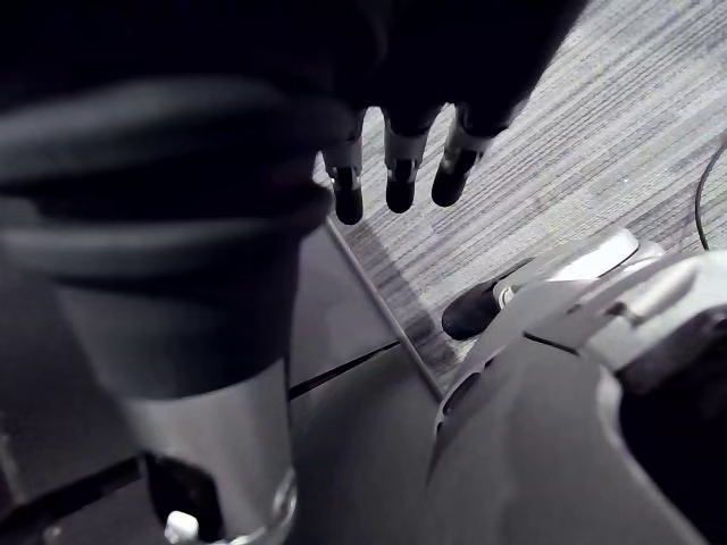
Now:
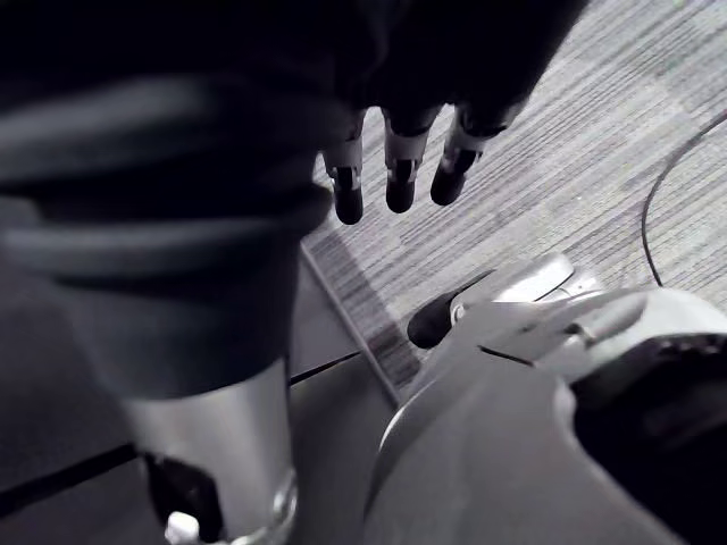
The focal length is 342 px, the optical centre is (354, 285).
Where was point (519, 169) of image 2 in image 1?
[560, 151]
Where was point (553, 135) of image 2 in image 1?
[597, 114]
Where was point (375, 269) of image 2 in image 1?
[407, 259]
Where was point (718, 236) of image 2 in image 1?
out of view
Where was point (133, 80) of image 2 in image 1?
on the gripper
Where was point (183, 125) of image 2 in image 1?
on the gripper
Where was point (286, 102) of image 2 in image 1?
on the gripper
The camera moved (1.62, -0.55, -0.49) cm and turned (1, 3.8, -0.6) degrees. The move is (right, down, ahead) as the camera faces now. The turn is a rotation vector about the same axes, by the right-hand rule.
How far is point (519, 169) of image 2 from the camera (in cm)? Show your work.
Same point in image 1: (560, 151)
Lens distortion: small
Without the rotation = (560, 151) rotated by (-1, -3.8, 0.6) degrees = (530, 165)
Parallax in x = 530 − 519 = 11 px
Pixels from centre = 530 − 354 = 176 px
Depth = (focal length × move right − pixels from centre × move ahead) / parallax = (342 × 1.62 − 176 × (-0.49)) / 11 = (554.04 − (-86.24)) / 11 = 640.28 / 11 = 58.2 cm
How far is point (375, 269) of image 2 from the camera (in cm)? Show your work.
Same point in image 1: (407, 259)
Lens distortion: small
Without the rotation = (407, 259) rotated by (-1, -3.8, 0.6) degrees = (384, 266)
Parallax in x = 384 − 375 = 9 px, too small to triangulate
Estimated depth ≈ 64.5 cm
